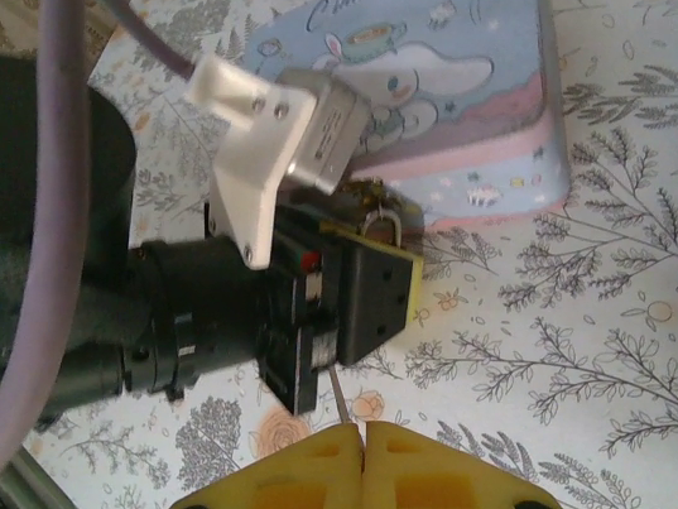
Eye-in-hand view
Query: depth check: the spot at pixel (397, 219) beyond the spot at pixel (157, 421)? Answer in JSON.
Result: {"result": false}
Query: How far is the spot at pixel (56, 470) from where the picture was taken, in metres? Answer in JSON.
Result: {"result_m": 0.385}
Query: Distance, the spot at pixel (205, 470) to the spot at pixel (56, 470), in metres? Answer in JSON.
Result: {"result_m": 0.163}
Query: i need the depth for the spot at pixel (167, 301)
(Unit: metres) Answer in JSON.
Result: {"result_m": 0.176}
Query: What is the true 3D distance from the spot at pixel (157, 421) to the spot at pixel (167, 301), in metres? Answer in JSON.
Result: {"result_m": 0.206}
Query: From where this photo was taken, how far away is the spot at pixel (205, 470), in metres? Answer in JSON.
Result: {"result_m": 0.305}
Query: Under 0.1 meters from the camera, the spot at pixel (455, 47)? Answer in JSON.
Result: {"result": false}
